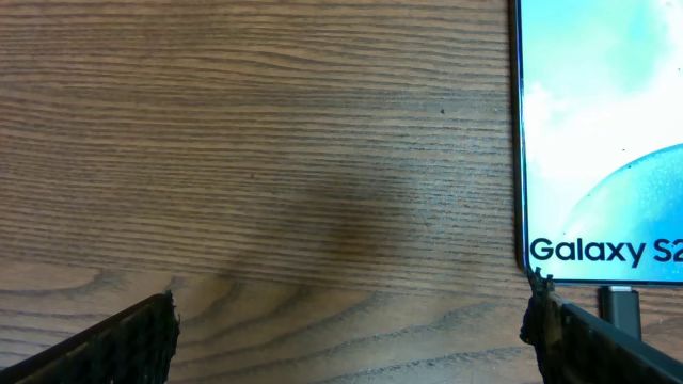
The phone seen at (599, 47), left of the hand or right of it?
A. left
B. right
B
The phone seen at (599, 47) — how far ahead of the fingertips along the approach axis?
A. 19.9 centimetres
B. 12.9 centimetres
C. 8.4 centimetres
C
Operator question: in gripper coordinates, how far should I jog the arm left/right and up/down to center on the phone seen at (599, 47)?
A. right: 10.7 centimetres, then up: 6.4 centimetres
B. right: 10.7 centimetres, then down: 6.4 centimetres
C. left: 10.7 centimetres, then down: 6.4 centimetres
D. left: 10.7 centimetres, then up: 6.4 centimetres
A
